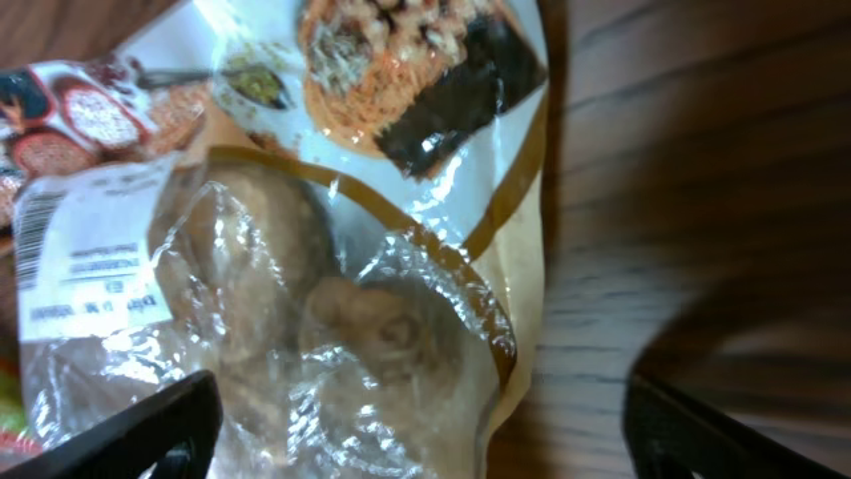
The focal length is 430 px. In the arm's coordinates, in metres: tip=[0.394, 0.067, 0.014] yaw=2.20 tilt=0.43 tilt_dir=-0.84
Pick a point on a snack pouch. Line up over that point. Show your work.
Snack pouch: pixel (317, 268)
Where the gripper would land: (420, 395)
Gap right in the picture ≈ -0.025 m
Gap up in the picture ≈ 0.025 m
Picture right, in the arm's axes = (cos(yaw), sin(yaw)) = (cos(2.20), sin(2.20)) = (-0.589, 0.808)
Picture up, in the arm's axes = (-sin(yaw), cos(yaw)) = (-0.808, -0.589)
Move = gap right * picture right + gap up * picture up = -0.025 * (-0.589, 0.808) + 0.025 * (-0.808, -0.589) = (-0.005, -0.035) m
New position = tip + move = (0.394, 0.067) + (-0.005, -0.035) = (0.389, 0.032) m
Length of the move = sqrt((-0.005)^2 + (-0.035)^2) = 0.035 m
Already lined up (within 0.02 m)? 0.035 >= 0.02, so no
